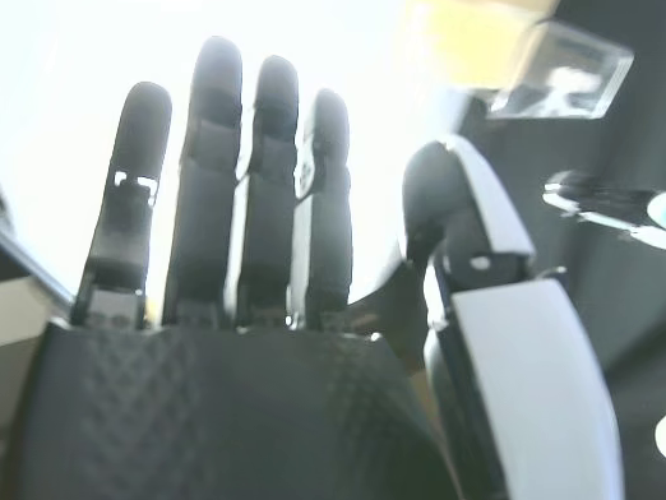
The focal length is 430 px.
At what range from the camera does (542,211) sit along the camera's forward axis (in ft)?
3.34

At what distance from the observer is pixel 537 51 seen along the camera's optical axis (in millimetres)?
361

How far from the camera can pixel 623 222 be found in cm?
44.5

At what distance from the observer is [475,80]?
38.6 cm

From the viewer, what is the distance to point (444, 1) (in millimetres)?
350

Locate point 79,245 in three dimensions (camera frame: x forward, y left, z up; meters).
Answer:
(0.497, 0.295, 0.005)

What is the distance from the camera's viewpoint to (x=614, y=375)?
3.138 feet

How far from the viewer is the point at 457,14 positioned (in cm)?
35.6

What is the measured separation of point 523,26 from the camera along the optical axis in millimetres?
369

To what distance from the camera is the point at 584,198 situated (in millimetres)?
455
